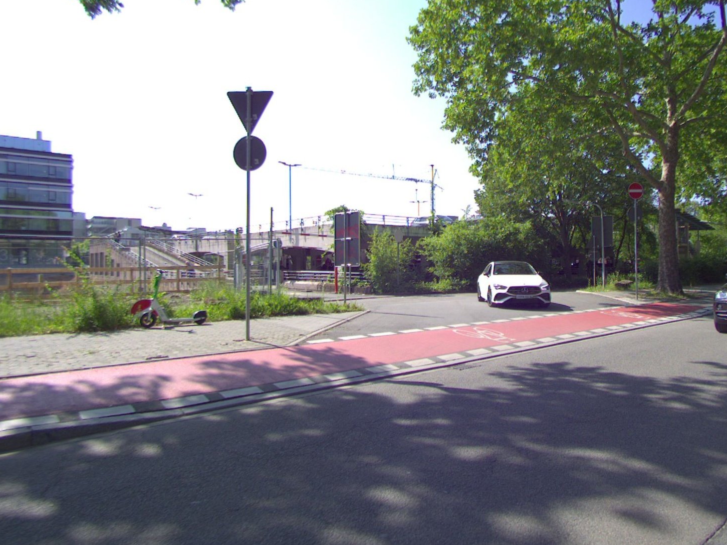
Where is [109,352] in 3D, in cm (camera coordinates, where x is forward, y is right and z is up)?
(762, -372, -113)

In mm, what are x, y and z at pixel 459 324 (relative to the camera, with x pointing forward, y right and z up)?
(10864, 2131, -1102)

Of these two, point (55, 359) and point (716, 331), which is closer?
point (55, 359)

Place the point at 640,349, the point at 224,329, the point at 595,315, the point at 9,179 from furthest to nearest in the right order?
the point at 9,179 → the point at 595,315 → the point at 224,329 → the point at 640,349

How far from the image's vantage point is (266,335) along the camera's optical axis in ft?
30.0

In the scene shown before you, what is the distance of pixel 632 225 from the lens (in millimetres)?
39155

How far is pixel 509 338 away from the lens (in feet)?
31.4

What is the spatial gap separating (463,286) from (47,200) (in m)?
74.7

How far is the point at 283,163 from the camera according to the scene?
1284 inches

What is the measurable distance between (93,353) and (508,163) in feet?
66.5

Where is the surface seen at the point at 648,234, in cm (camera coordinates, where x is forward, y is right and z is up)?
(4009, 2403, 310)

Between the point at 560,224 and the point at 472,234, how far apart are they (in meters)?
10.3

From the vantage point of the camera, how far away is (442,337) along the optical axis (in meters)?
9.37

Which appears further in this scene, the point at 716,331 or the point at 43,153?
the point at 43,153

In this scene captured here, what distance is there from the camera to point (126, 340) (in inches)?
344

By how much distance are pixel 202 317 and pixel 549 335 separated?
7.30 m

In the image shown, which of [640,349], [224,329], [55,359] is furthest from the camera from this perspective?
[224,329]

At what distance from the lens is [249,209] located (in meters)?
8.56

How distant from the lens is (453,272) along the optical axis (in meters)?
27.7

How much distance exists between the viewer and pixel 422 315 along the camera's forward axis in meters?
12.5

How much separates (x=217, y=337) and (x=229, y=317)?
8.65ft

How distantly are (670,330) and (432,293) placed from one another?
12661 mm

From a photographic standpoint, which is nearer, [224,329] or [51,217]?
[224,329]
